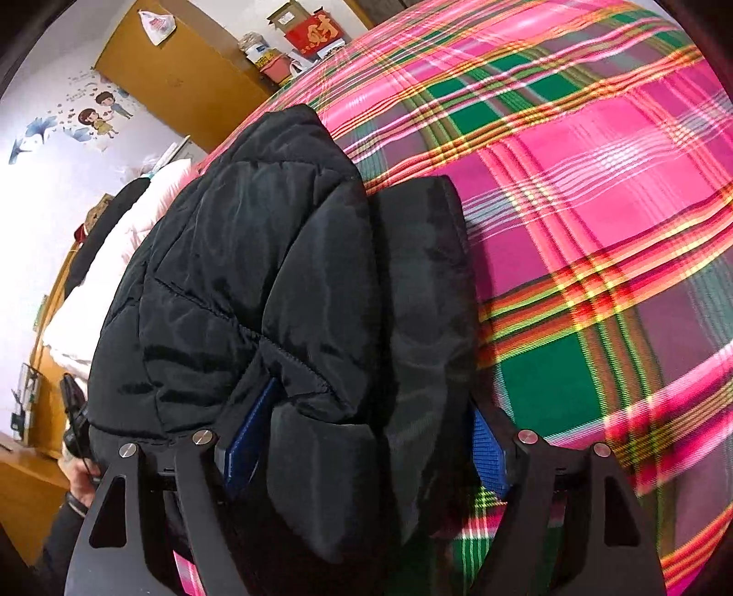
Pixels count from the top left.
1. Looking at this photo, would you say point x=471, y=187 is nearer to the camera than point x=360, y=492? (Y/N)
N
2. What is the depth value of point x=203, y=331?
4.7 inches
3. Tell me how far it is between point x=573, y=471 and point x=293, y=357.
4.0 inches
4. Who's farther from the camera here, point x=429, y=165 or point x=294, y=340?
Point x=429, y=165
